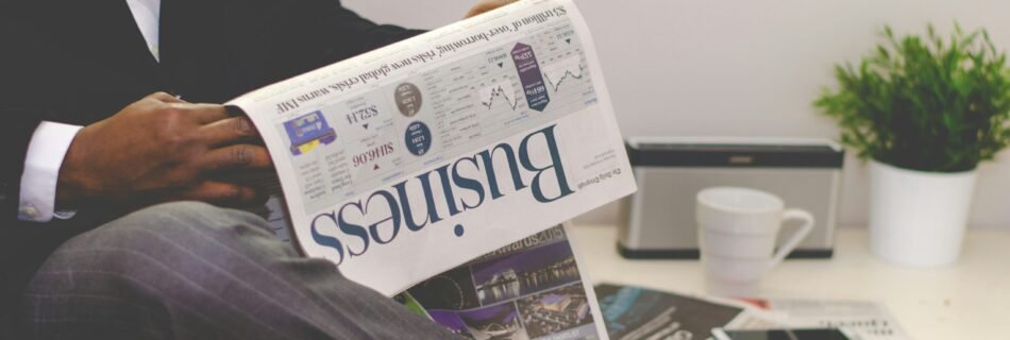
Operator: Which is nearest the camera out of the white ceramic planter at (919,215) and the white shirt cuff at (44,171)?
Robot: the white shirt cuff
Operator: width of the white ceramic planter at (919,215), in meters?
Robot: 0.11 m
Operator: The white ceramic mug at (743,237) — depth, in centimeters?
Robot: 148 cm
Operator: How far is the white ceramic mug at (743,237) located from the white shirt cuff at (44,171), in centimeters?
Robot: 70 cm
